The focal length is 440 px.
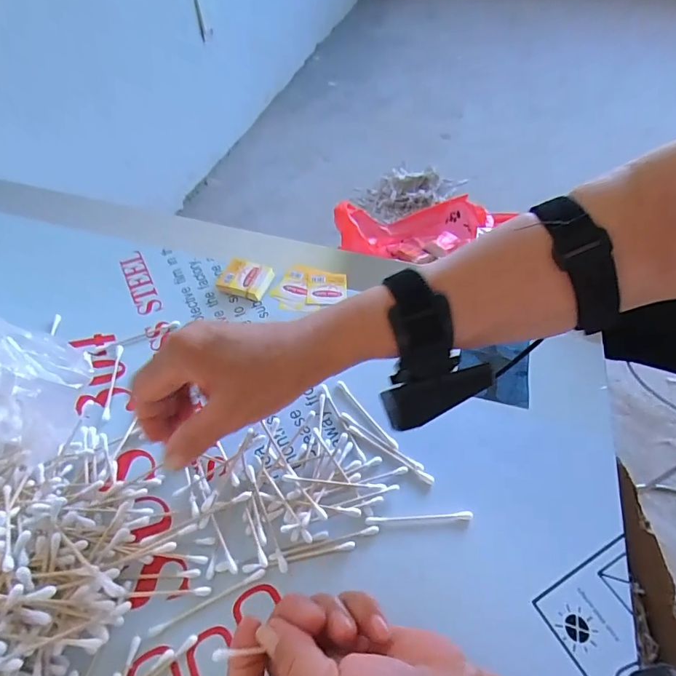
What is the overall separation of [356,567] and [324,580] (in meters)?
0.022

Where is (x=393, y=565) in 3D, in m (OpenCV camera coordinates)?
(0.036, 0.150, 0.293)

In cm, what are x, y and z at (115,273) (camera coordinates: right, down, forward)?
(-23.2, -6.7, 46.2)

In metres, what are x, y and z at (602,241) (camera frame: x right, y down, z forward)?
(0.141, -0.051, 0.237)

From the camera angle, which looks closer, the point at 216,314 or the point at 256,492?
the point at 256,492

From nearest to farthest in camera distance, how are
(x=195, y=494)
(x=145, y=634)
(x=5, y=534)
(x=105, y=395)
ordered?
1. (x=5, y=534)
2. (x=145, y=634)
3. (x=195, y=494)
4. (x=105, y=395)

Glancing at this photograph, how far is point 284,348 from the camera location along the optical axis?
0.254 metres

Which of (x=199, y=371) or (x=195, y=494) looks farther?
(x=195, y=494)

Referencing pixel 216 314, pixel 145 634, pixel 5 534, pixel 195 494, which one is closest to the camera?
pixel 5 534

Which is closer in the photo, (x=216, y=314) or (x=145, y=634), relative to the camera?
(x=145, y=634)

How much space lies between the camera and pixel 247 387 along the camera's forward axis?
24.7 cm

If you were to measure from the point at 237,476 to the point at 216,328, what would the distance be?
12.0 centimetres

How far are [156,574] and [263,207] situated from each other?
124.6cm

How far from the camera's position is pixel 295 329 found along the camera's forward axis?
26.4 cm

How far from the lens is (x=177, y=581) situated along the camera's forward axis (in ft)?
0.917

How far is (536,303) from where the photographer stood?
25.6 centimetres

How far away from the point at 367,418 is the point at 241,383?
13.7cm

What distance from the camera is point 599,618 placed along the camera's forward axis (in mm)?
272

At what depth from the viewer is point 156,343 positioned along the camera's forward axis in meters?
0.399

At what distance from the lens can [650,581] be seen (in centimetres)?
58.3

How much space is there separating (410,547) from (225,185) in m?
1.269

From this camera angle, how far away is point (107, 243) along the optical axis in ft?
1.569
